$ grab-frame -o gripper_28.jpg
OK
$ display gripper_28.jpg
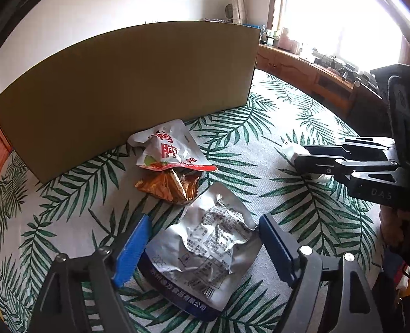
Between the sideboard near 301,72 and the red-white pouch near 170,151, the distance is 1286 millimetres.
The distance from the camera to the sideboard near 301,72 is 938 millimetres.
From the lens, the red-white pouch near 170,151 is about 147 millimetres away.
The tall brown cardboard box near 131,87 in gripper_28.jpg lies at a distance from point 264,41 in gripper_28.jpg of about 1722 millimetres.
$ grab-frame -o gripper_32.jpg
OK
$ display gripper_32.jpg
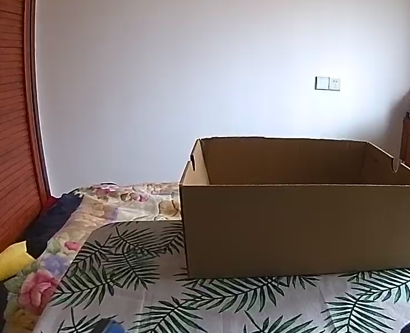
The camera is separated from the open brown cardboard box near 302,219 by 369 millimetres.
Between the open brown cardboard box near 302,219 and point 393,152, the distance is 2195 millimetres.
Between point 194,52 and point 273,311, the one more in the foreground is point 273,311.
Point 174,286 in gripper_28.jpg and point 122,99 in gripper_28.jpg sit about 157 millimetres from each other.
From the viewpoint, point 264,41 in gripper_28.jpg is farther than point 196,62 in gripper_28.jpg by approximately 1074 millimetres.
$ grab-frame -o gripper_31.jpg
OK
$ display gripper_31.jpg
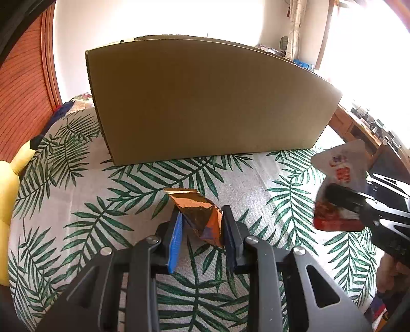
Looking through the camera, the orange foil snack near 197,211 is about 109 millimetres away.
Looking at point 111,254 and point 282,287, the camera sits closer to point 111,254.
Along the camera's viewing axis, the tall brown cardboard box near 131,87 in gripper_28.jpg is 128 millimetres out.
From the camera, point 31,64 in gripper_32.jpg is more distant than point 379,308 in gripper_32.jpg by 817 millimetres.
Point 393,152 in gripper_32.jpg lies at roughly 2189 millimetres from the camera.
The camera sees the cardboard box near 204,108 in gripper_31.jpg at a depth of 126 millimetres.
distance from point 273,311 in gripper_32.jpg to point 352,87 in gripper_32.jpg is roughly 2076 millimetres
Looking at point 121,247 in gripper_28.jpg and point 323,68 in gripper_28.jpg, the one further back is point 323,68 in gripper_28.jpg.
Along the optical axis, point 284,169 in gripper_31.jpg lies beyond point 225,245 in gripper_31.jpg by 94 millimetres.
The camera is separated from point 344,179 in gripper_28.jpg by 101 millimetres.
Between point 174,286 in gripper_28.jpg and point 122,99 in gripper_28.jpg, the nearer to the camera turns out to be point 174,286 in gripper_28.jpg.
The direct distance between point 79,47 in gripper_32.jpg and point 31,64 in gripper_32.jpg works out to 1000 millimetres.
